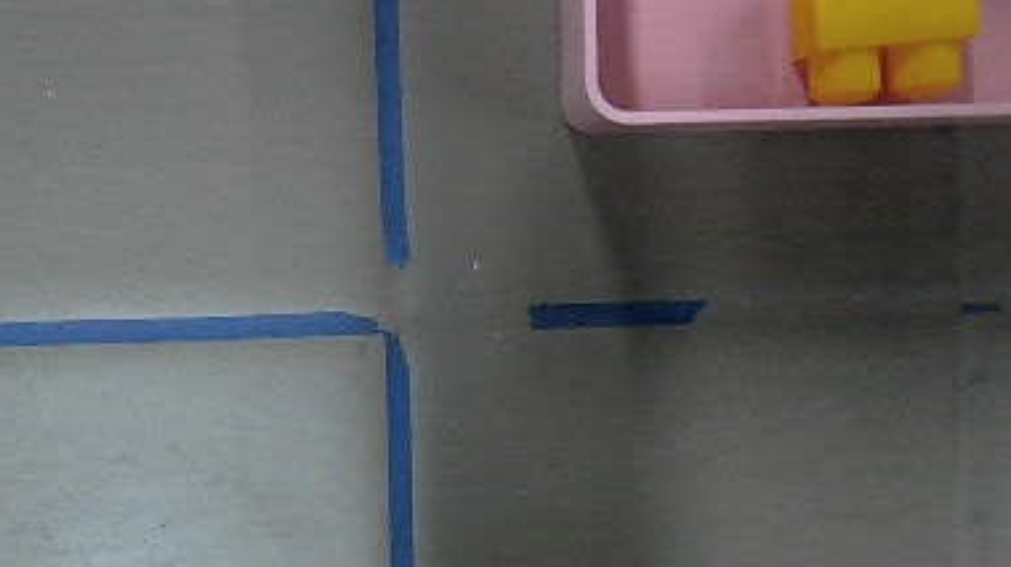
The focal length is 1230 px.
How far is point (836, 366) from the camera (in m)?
0.52
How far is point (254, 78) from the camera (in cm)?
50.8
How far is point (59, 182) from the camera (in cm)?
51.2
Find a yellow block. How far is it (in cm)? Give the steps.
Location: (884, 14)
Opposite edges: (795, 26), (980, 15)
Size in pixels = √((980 − 795)² + (26 − 15)²) = 185 px
Real size ≈ 6.8 cm
Distance from the camera = focal length × real size / size in pixels = 1230 × 6.8 / 185 = 45.2 cm
